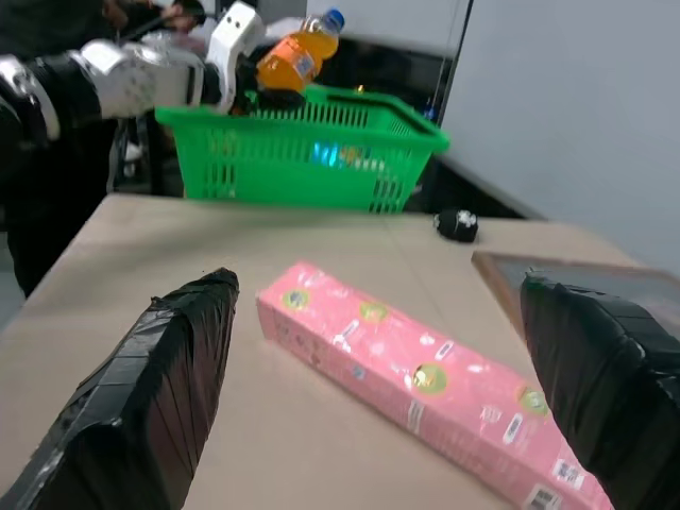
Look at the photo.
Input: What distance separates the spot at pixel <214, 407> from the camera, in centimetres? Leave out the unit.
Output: 8.6
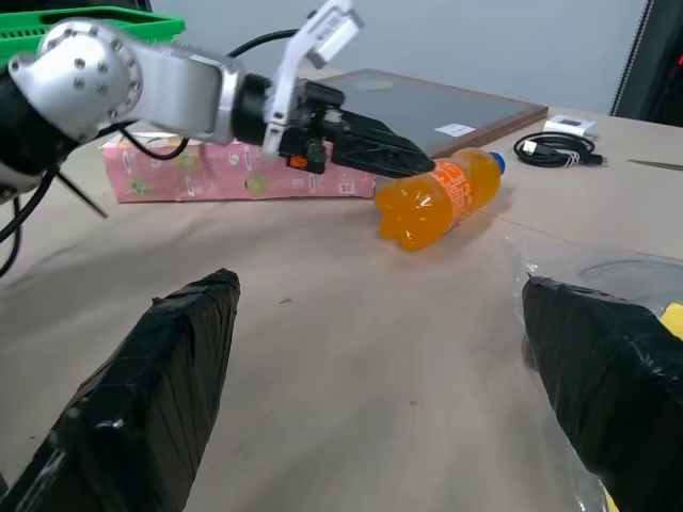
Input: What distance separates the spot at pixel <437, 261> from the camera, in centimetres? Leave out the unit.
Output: 32.8
